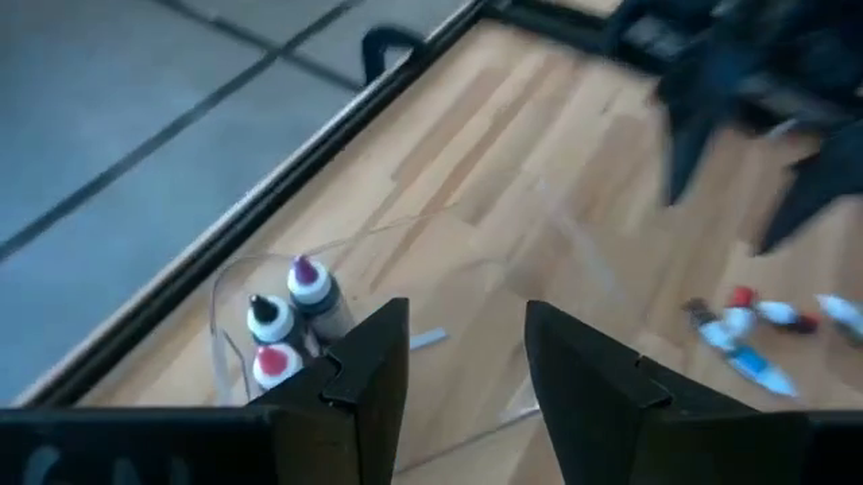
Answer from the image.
(1) Is the Euclidean distance from the gripper fingertips to the purple-capped bottle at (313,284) greater than 0.29 m? Answer yes or no.
Solution: No.
(2) Which direction must the white cap at (277,364) be moved, horizontally, to be centred in the photograph?
Solution: Right.
(3) To get to the purple-capped bottle, what vertical direction in the photo does the white cap at (277,364) need to move in?
Solution: Up.
